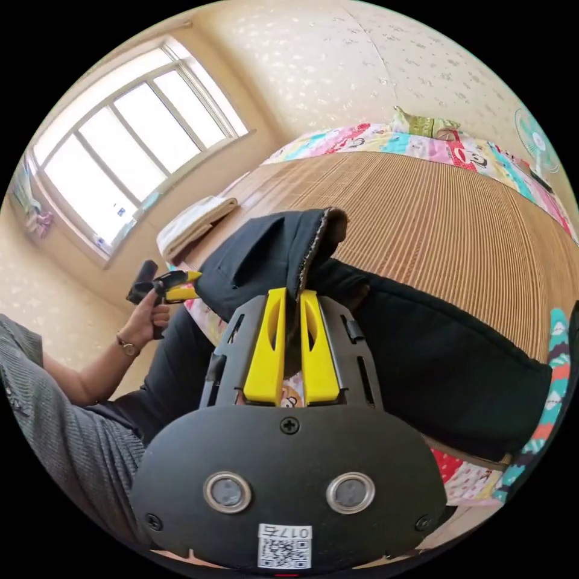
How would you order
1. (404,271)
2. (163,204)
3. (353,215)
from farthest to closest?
(163,204) > (353,215) > (404,271)

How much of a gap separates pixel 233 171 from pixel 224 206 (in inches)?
43.43

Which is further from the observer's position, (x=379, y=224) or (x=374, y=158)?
(x=374, y=158)

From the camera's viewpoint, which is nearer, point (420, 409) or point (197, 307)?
point (420, 409)

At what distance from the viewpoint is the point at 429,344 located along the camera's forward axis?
174 millimetres

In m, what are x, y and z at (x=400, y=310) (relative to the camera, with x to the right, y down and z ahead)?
(0.158, 0.022, 0.210)

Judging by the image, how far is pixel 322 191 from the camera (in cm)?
48.2

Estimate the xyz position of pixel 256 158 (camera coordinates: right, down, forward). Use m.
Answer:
(-0.365, -1.487, 1.446)

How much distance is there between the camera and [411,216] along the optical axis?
29.8cm

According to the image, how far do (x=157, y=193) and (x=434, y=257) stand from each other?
186.3 cm

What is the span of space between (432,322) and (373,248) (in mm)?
178

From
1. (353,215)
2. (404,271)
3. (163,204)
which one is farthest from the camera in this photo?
(163,204)

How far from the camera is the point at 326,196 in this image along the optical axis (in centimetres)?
45.4

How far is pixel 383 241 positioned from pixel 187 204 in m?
1.649

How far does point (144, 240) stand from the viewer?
1.105 meters

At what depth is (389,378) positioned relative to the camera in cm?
17.7

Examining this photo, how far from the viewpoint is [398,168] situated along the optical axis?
411 mm

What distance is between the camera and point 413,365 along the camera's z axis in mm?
172

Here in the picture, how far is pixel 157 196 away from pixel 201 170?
478 millimetres

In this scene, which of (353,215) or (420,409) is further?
(353,215)

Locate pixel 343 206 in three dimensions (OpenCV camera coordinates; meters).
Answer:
(0.142, -0.237, 0.399)

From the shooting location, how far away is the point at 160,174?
1.069m

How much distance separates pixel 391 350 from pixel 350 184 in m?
0.503
